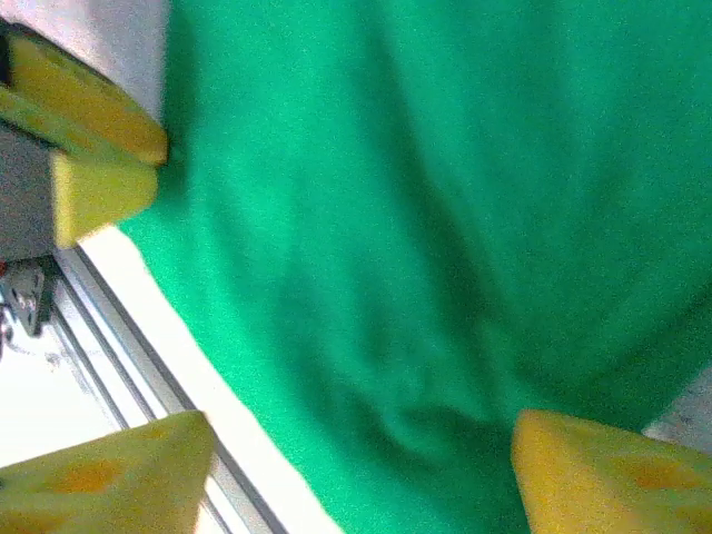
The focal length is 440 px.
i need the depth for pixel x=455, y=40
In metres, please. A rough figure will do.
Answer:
approx. 0.10 m
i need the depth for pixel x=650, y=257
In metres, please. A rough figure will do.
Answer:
approx. 0.09 m
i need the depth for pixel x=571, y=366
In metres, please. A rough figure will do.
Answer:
approx. 0.10 m
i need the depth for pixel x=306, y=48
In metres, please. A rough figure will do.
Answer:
approx. 0.13 m
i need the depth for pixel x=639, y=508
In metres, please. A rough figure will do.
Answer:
approx. 0.06 m
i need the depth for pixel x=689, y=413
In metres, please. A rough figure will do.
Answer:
approx. 0.10 m
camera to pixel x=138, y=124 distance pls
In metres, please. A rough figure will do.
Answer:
approx. 0.18 m
